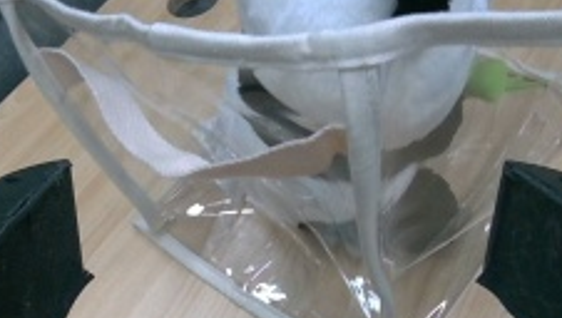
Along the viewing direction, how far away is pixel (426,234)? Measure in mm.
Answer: 330
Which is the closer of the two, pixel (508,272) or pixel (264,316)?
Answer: pixel (508,272)
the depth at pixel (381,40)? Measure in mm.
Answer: 143
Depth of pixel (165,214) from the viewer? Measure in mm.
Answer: 357
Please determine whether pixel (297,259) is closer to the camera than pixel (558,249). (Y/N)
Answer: N
